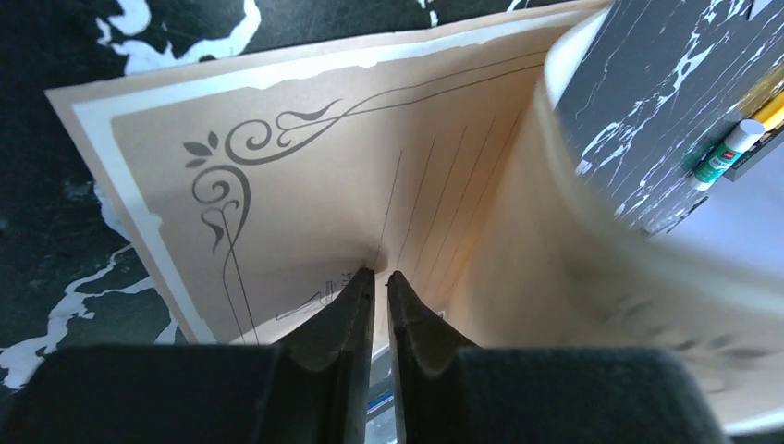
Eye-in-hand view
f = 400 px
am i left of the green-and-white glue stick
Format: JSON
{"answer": true}
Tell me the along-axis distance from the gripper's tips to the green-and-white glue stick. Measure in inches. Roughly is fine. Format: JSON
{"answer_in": 8}
